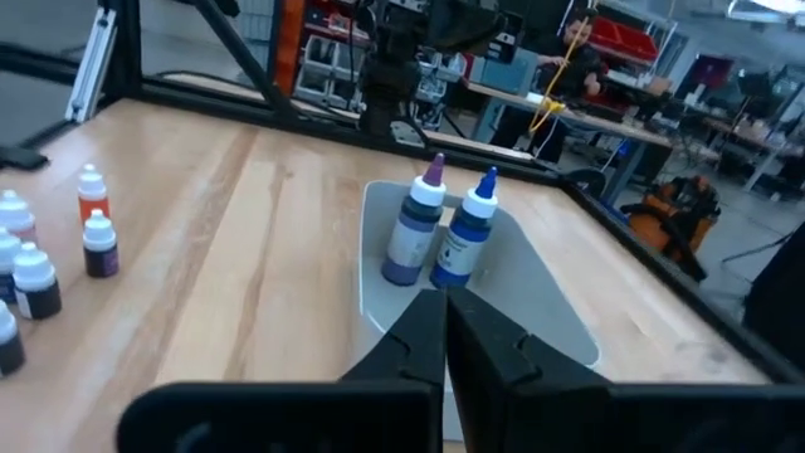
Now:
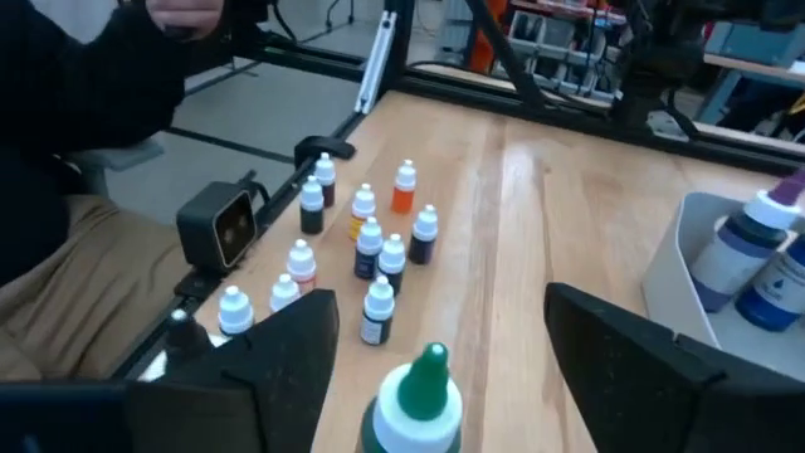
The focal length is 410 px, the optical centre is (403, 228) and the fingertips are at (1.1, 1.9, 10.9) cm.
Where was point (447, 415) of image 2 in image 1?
out of view
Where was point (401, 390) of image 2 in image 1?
out of view
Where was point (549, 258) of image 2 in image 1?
[264, 256]
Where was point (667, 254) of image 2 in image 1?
[357, 238]
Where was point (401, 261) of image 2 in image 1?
[48, 275]
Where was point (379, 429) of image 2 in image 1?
out of view
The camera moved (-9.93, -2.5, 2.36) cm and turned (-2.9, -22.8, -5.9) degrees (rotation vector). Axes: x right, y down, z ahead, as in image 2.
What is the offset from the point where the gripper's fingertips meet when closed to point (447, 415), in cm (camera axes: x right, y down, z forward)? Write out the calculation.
Same point in image 1: out of view, so can't triangulate
Depth by eye ≈ 12.4 cm
Right of the camera = (x − centre x) × depth / focal length = (447 − 403) × 12.4 / 410 = 1.3 cm
Down from the camera = (y − centre y) × depth / focal length = (415 − 228) × 12.4 / 410 = 5.7 cm
Offset = (right, down, depth) − fingertips = (1.3, 5.7, 12.4) − (1.1, 1.9, 10.9) = (0.2, 3.8, 1.5) cm
Between the fingers? no
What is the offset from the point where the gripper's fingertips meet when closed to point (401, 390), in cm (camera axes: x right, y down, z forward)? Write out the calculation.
Same point in image 1: out of view, so can't triangulate
Depth by eye ≈ 12.3 cm
Right of the camera = (x − centre x) × depth / focal length = (401 − 403) × 12.3 / 410 = -0.1 cm
Down from the camera = (y − centre y) × depth / focal length = (390 − 228) × 12.3 / 410 = 4.9 cm
Offset = (right, down, depth) − fingertips = (-0.1, 4.9, 12.3) − (1.1, 1.9, 10.9) = (-1.2, 3.0, 1.4) cm
Between the fingers? no
